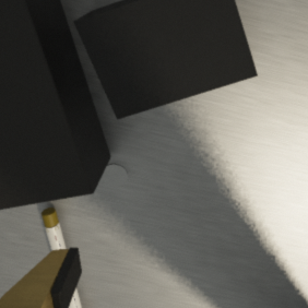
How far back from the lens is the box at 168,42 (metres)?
Approximately 0.295 m
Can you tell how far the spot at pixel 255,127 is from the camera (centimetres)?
Approximately 36.4 cm
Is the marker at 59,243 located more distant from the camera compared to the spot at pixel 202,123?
Yes
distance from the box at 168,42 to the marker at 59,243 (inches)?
Approximately 9.0 in
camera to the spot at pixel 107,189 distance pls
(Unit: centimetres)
Approximately 41.1 cm
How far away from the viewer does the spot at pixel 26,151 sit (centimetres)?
Approximately 33.1 cm
